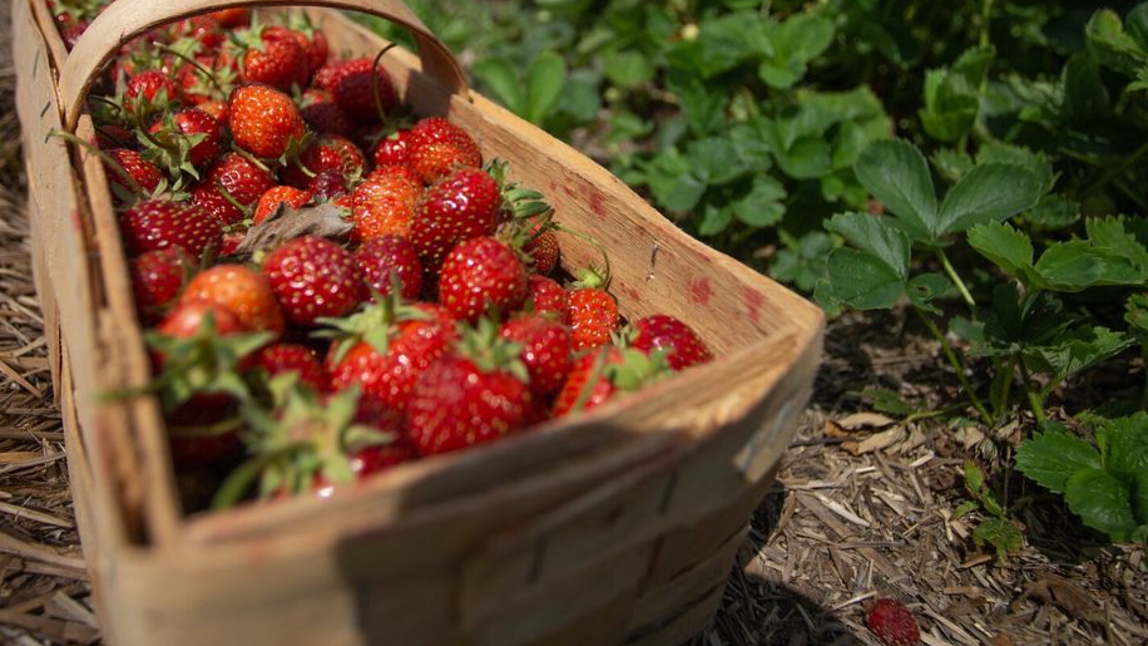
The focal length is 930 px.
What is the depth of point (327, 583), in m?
0.207
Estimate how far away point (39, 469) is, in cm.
38.4
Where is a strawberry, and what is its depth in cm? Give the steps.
Location: (202, 379)
Edges: (198, 464), (202, 300)
Apparent span = sqrt((202 - 198)^2 + (464 - 300)^2) = 164 px
Physical span: about 4.6 cm
Depth = focal length * physical span / apparent span = 930 * 4.6 / 164 = 26.1 cm
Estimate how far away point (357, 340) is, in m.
0.308
